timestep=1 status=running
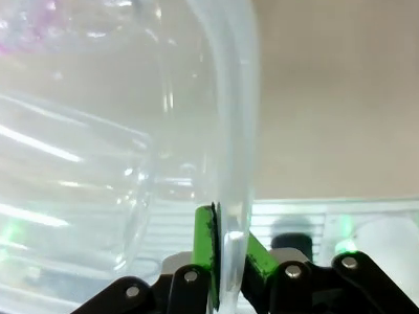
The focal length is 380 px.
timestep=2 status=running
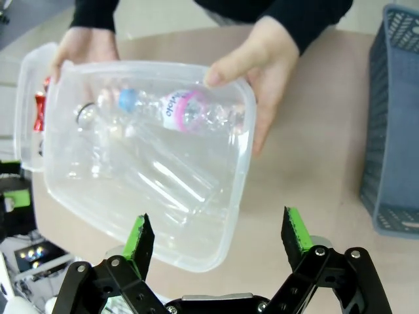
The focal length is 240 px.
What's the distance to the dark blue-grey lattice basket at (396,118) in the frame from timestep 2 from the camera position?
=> Around 30.9cm.
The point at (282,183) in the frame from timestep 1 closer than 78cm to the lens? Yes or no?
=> Yes.
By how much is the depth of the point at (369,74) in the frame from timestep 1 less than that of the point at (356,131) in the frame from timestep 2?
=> 4.5cm.
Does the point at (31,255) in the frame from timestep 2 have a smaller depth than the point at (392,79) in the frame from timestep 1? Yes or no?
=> No.
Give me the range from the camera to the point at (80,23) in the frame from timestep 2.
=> Around 29.0cm.
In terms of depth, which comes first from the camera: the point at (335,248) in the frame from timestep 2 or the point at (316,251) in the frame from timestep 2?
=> The point at (316,251) in the frame from timestep 2.
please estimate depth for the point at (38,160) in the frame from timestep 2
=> Around 63.3cm.
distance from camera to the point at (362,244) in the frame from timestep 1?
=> Around 60.8cm.
